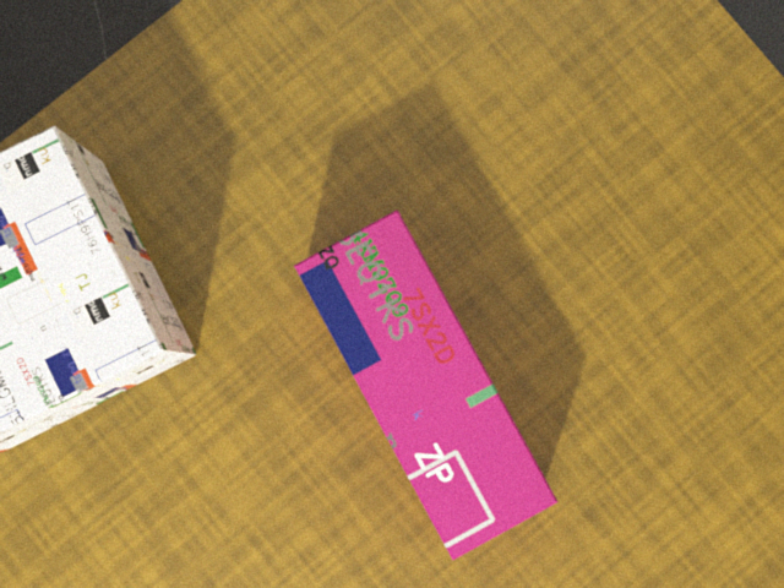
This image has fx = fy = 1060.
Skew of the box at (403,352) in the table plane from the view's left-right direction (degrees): 61°
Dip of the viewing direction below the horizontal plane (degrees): 85°
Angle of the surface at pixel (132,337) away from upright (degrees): 90°
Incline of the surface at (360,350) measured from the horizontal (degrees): 0°
